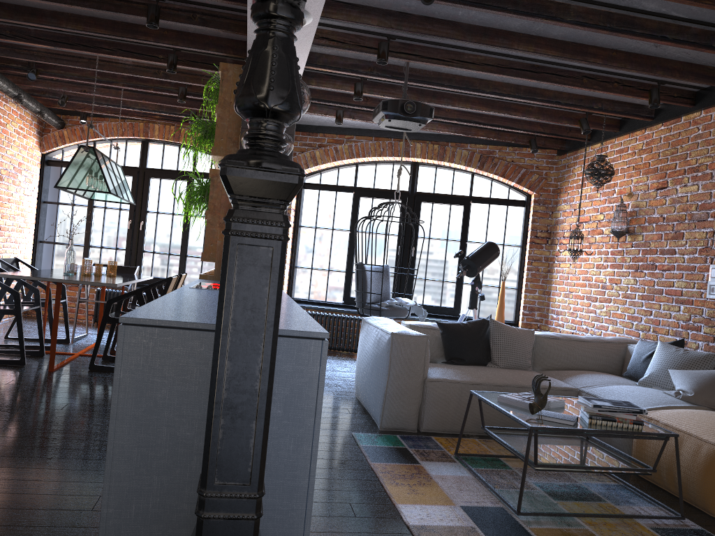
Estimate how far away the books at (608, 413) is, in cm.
307.6
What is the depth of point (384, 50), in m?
4.415
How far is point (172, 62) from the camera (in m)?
5.144
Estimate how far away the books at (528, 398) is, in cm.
333.5
